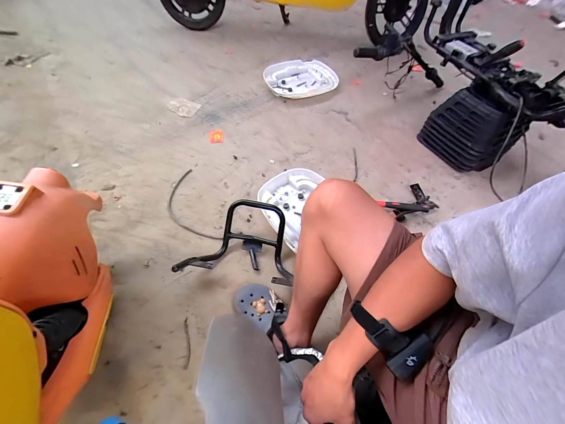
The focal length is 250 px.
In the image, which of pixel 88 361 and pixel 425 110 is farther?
pixel 425 110

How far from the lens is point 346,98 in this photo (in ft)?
4.07

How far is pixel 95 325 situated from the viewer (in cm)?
47.9

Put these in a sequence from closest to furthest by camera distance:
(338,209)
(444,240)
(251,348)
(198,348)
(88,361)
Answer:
(444,240) < (251,348) < (338,209) < (88,361) < (198,348)

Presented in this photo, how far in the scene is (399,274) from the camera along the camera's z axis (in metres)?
0.33

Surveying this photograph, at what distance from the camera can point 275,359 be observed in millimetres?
407

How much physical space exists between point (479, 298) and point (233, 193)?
74.4 cm

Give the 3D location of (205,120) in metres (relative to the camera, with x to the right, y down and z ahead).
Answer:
(-0.327, -0.388, 1.070)

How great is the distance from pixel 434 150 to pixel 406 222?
1.300 ft

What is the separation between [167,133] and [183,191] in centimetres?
30.3

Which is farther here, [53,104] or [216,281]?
[53,104]

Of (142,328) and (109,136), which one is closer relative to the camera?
(142,328)

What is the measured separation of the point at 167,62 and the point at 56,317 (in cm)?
129.0

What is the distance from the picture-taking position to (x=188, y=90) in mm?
1154

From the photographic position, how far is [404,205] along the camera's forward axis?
0.85 metres

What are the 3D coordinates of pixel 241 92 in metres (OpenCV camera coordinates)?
(-0.196, -0.567, 1.192)

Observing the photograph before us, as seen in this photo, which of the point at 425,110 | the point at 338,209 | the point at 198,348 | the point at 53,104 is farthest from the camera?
the point at 425,110

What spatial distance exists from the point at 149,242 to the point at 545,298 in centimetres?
84.0

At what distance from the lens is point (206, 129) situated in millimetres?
1039

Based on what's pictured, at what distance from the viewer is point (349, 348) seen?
0.34 m

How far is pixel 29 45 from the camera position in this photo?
1.32 meters

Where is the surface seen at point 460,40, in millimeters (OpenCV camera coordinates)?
(669, -642, 945)

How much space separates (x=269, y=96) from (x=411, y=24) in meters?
0.91
